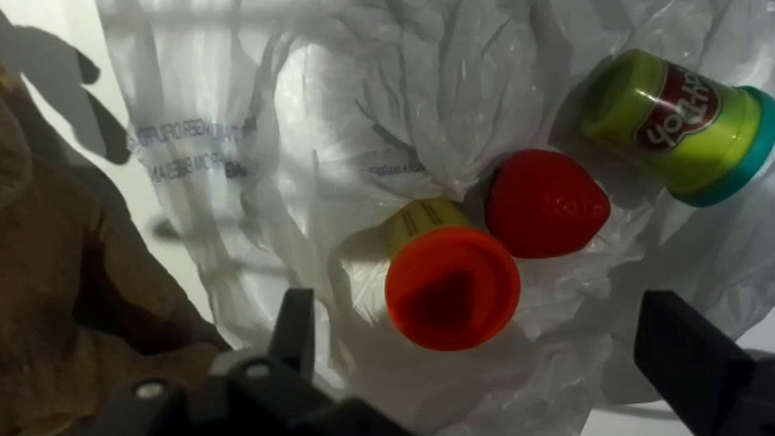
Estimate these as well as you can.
How far away from the viewer does the green tub located at column 658, row 116 sit (mm)? Answer in JSON.
Answer: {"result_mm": 223}
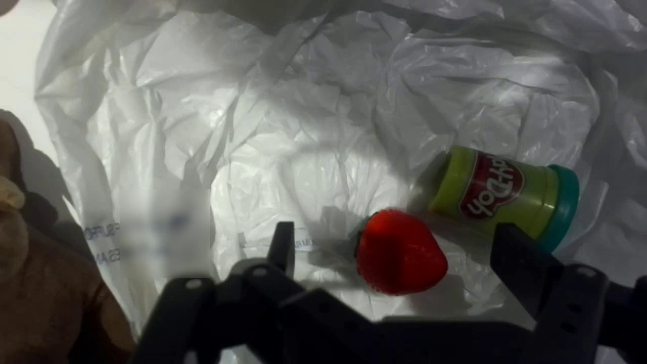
How far away from the viewer does the strawberry located at column 399, row 253 sit (mm)? Answer in JSON.
Answer: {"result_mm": 183}
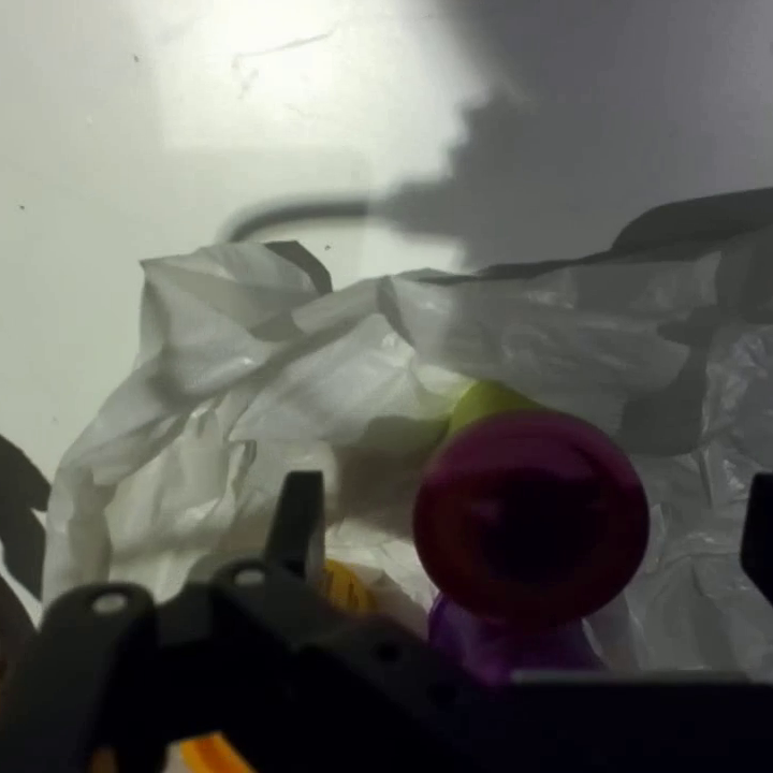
How far away from the viewer does the magenta lid located at column 530, row 520 sit (mm)? Answer in JSON.
Answer: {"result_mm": 168}
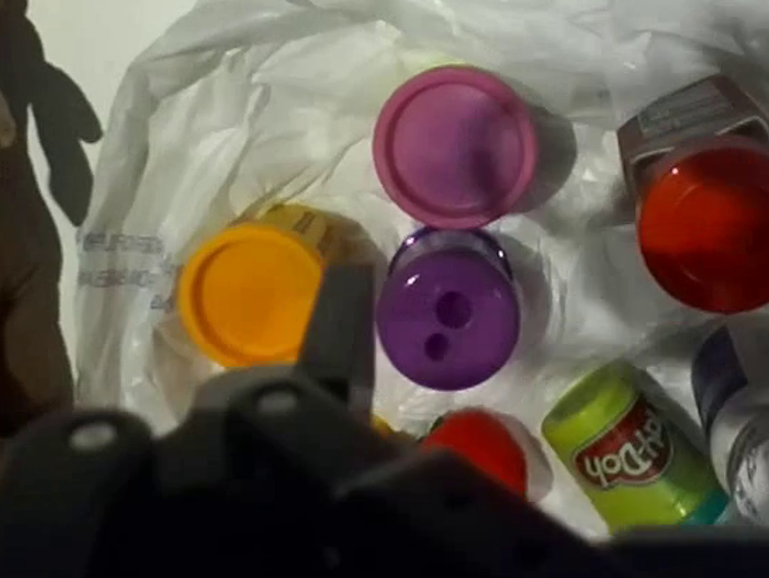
How far away from the viewer does the tilted green-yellow tub located at column 628, row 451 sit (mm)? Answer in JSON.
Answer: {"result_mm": 347}
